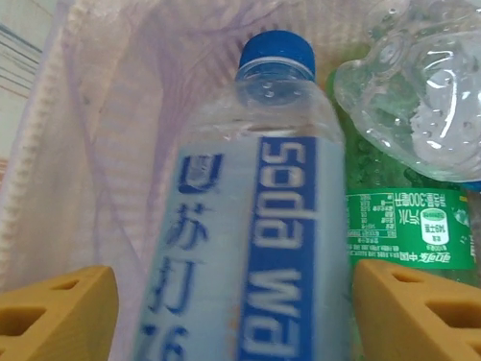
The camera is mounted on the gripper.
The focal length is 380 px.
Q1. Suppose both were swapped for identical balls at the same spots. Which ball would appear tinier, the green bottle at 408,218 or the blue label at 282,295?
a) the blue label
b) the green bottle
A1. b

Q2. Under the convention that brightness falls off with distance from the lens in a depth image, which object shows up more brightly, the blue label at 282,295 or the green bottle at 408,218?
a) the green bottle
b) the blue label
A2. b

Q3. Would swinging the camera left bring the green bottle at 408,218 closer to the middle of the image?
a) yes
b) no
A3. b

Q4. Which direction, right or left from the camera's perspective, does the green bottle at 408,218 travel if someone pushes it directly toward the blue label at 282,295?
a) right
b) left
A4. b

